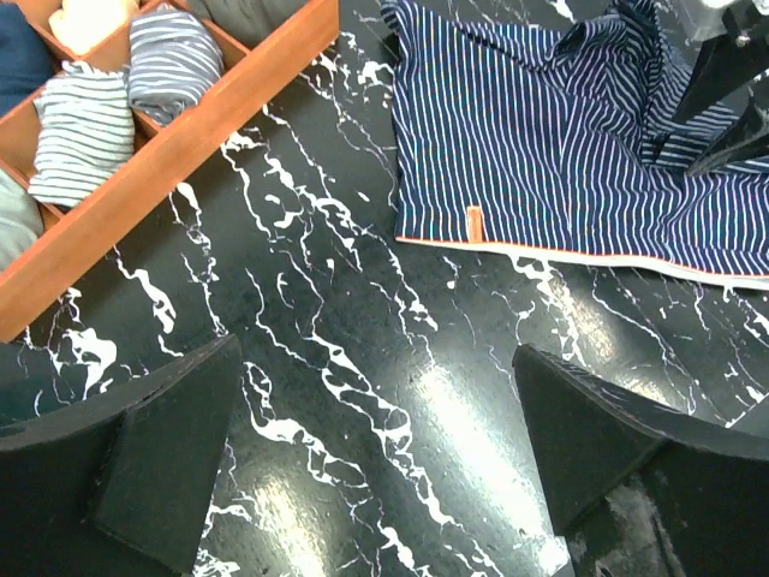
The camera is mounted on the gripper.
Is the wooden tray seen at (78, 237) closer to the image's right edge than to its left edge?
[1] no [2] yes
1

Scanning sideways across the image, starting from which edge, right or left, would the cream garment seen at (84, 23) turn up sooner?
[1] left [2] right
1

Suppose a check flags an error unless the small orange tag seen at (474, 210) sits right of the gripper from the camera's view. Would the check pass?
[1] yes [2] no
1

